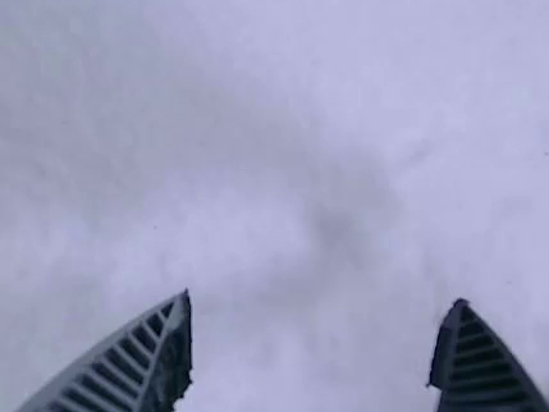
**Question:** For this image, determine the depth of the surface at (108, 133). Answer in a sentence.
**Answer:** The z-distance from the camera to the surface at (108, 133) is 5.4 inches.

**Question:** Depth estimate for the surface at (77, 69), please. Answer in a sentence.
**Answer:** The camera sees the surface at (77, 69) at a depth of 5.2 inches.

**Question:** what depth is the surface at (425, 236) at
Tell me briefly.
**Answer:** The scene depth at the surface at (425, 236) is 6.0 inches.

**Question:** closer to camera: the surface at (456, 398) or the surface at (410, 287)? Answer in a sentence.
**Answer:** Of the two, the surface at (456, 398) and the surface at (410, 287), the one nearest the camera is the surface at (456, 398).

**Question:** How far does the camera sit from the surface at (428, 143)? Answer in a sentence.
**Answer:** In camera coordinates, the surface at (428, 143) has a depth of 5.8 inches.

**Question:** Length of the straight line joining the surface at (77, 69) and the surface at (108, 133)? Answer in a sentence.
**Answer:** The distance from the surface at (77, 69) to the surface at (108, 133) is 0.6 inches.

